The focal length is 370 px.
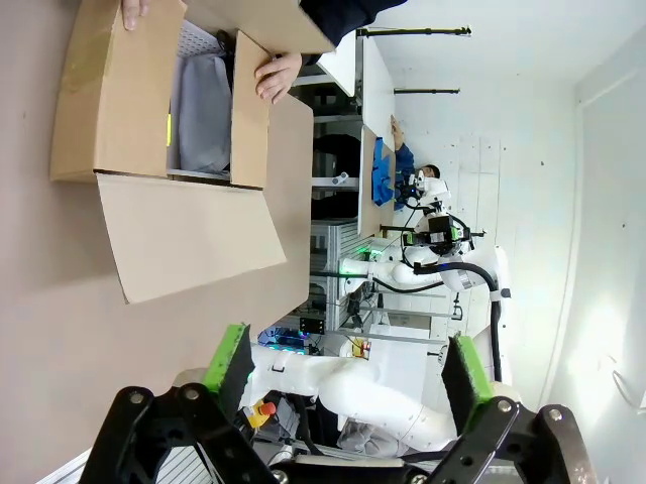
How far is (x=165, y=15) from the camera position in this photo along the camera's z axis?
344 mm

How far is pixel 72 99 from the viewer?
0.311m

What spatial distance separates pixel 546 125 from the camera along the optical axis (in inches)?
105.92

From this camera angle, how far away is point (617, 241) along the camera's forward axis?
211.2 centimetres

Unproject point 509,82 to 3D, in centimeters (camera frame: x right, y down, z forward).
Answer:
(164.3, -146.5, 272.3)

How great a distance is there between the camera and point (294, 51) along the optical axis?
57.4 cm

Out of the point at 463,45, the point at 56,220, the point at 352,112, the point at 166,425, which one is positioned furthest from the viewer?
the point at 352,112

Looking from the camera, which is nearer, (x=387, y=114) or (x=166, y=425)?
(x=166, y=425)

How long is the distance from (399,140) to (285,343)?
170.4 centimetres

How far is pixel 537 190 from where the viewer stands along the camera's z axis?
2817mm

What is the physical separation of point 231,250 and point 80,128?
0.260 metres

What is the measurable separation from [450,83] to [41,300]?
131.08 inches

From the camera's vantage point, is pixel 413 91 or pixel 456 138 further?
pixel 456 138

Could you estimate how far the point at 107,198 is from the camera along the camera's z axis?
12.24 inches

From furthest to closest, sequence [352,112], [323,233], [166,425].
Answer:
1. [352,112]
2. [323,233]
3. [166,425]

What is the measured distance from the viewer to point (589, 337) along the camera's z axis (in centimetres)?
238.6

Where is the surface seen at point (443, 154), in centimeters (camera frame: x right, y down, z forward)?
(105.8, -81.9, 304.5)

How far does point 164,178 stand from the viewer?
399mm

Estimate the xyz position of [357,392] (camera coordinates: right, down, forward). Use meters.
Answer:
(0.079, 0.335, 0.797)

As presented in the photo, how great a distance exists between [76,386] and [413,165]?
286.1 cm

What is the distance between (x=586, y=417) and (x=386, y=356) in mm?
1931

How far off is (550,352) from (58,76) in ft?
12.531
